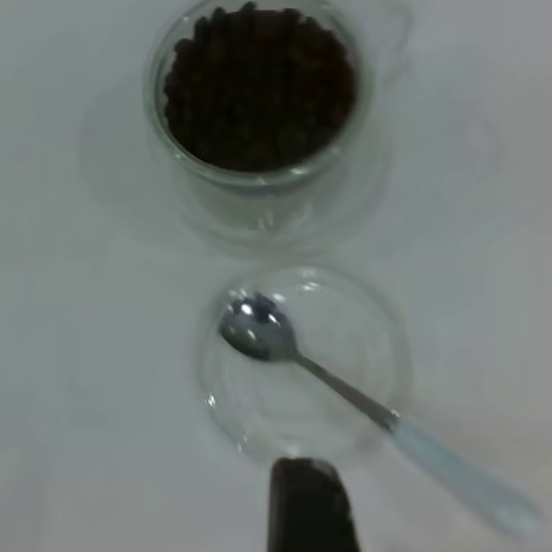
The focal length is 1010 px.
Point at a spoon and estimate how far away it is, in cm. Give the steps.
Pixel: (254, 326)
Opposite edges: (227, 306), (542, 525)
Size in pixels = √((542 − 227)² + (525 − 306)²) = 384 px
Actual size ≈ 14.8 cm
Depth = focal length × actual size ÷ size in pixels = 1010 × 14.8 ÷ 384 = 38.9 cm
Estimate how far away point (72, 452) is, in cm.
43.0
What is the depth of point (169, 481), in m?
0.418
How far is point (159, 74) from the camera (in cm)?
40.9
